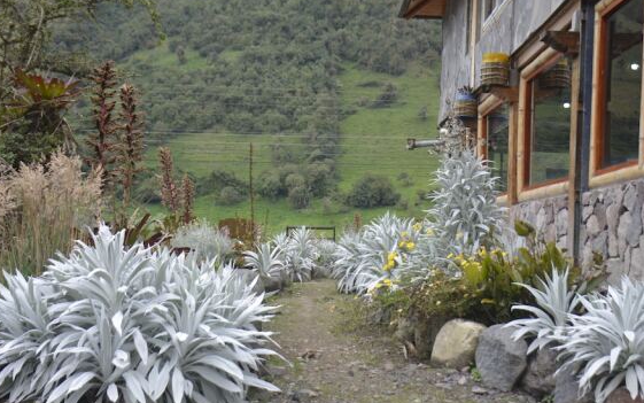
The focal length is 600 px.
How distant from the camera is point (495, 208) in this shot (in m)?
5.29

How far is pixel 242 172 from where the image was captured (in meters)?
31.8

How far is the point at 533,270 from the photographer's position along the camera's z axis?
159 inches

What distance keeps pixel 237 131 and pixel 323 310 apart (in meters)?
33.8

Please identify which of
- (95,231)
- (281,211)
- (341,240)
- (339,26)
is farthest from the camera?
(339,26)

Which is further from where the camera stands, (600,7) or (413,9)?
(413,9)

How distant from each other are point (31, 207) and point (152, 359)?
1.55 metres

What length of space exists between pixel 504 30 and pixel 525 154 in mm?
1638

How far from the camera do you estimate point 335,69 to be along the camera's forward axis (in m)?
45.1

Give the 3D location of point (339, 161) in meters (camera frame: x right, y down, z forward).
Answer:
(1.01, -2.34, 34.69)

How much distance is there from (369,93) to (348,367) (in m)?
39.2

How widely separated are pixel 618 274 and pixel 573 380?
161cm

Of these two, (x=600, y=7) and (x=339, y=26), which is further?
(x=339, y=26)

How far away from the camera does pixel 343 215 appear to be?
28.1 metres

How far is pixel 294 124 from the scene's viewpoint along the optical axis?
1547 inches

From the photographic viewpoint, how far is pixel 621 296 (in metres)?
3.20

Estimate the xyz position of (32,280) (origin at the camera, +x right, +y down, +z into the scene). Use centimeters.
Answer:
(-153, 42, 319)

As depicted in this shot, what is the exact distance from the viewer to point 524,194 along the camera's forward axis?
22.3 feet

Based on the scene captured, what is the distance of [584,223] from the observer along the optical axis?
16.5ft

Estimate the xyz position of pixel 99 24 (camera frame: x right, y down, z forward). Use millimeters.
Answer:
(-4875, -3873, 13141)

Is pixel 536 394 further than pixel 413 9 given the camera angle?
No

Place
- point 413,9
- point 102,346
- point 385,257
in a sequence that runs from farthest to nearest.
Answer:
1. point 413,9
2. point 385,257
3. point 102,346

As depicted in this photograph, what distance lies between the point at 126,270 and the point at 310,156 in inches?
1238
